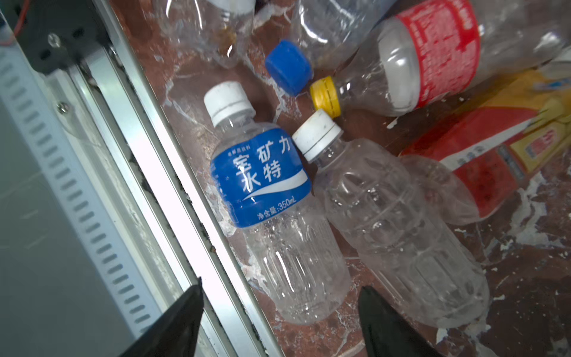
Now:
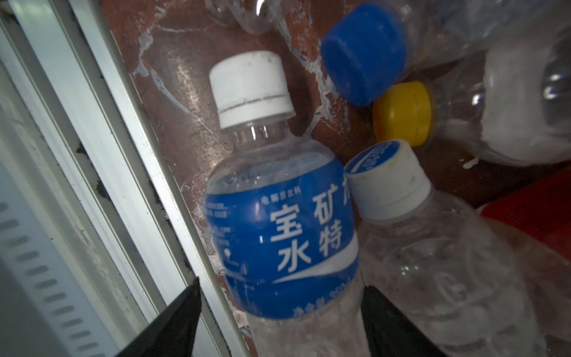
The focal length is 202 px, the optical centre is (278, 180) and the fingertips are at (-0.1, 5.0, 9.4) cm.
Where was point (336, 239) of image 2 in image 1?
[276, 171]
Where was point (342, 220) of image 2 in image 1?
[280, 161]
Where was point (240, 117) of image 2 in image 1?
[220, 117]
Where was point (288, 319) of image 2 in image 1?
[257, 223]
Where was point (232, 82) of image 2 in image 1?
[214, 99]
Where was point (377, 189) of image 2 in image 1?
[305, 137]
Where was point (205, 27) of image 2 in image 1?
[203, 71]
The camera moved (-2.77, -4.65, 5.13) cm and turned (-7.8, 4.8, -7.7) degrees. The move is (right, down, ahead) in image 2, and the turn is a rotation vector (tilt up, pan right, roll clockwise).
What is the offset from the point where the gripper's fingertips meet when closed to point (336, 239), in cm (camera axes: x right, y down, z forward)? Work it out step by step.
Same point in image 1: (276, 171)
Lens distortion: small
Corrected for the turn = (276, 171) rotated by (7.8, -4.8, 7.7) degrees = (262, 142)
Disparity in y = 142 - 239 = -97 px
Pixels from centre = 142 - 180 = -38 px
Depth = (focal length * move down - pixels from centre * move ahead) / disparity = (202 * (-4.65) - (-38) * 5.13) / (-97) = (-939.3 - (-194.94)) / (-97) = -744.36 / (-97) = 7.7 cm
Right of the camera = (x - centre x) * depth / focal length = (336 - 278) * 7.7 / 202 = 2.2 cm
Down from the camera = (y - centre y) * depth / focal length = (239 - 180) * 7.7 / 202 = 2.2 cm
Offset = (right, down, depth) - fingertips = (2.2, 2.2, 7.7) - (-0.1, 5.0, 9.4) = (2.3, -2.8, -1.7) cm
If I closed now, would that point be between the fingertips? no
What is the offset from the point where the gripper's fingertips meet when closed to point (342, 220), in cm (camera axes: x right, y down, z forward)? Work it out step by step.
Same point in image 1: (280, 161)
Lens distortion: small
Corrected for the turn = (280, 161) rotated by (7.8, -4.8, 7.7) degrees = (267, 132)
Disparity in y = 132 - 220 = -88 px
Pixels from centre = 132 - 180 = -48 px
Depth = (focal length * move down - pixels from centre * move ahead) / disparity = (202 * (-4.65) - (-48) * 5.13) / (-88) = (-939.3 - (-246.24)) / (-88) = -693.06 / (-88) = 7.9 cm
Right of the camera = (x - centre x) * depth / focal length = (342 - 278) * 7.9 / 202 = 2.5 cm
Down from the camera = (y - centre y) * depth / focal length = (220 - 180) * 7.9 / 202 = 1.6 cm
Offset = (right, down, depth) - fingertips = (2.5, 1.6, 7.9) - (-0.1, 5.0, 9.4) = (2.6, -3.4, -1.5) cm
If I closed now, would that point be between the fingertips? no
